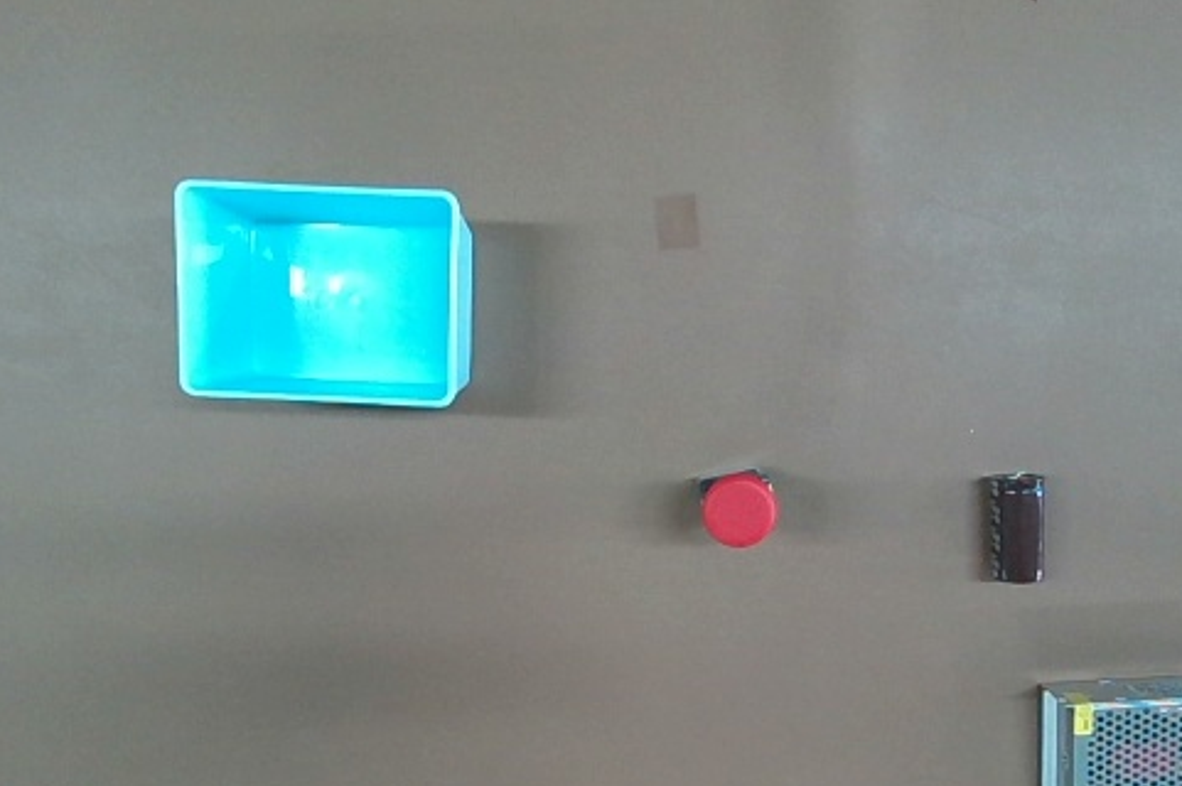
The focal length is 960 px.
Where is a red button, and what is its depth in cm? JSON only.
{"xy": [740, 512], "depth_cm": 49.0}
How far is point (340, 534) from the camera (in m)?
0.57
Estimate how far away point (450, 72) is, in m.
0.53
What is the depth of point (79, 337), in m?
0.56
